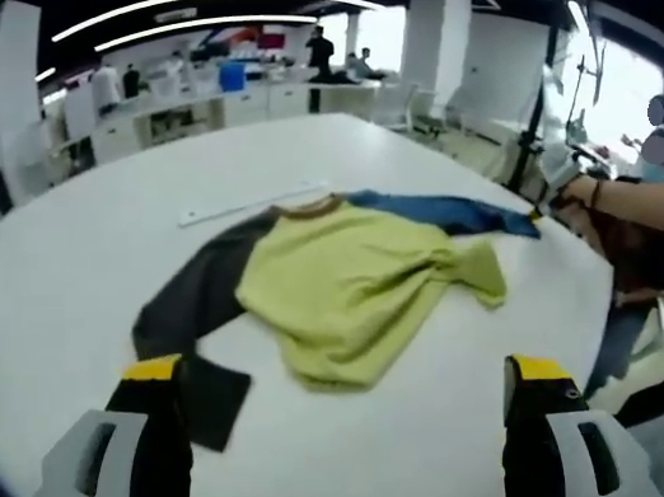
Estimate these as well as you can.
Which is the more faraway one, the point at (499, 355) or the point at (263, 59)? Use a full sentence. In this photo, of the point at (499, 355) and the point at (263, 59), the more distant one is the point at (263, 59).
Which one is closer to the lens, the point at (523, 258) or the blue sleeve, in this image? Use a full sentence. When the point at (523, 258) and the blue sleeve are compared by distance to the camera, the closer is the point at (523, 258).
Point to a dark grey sleeve. (190, 322)
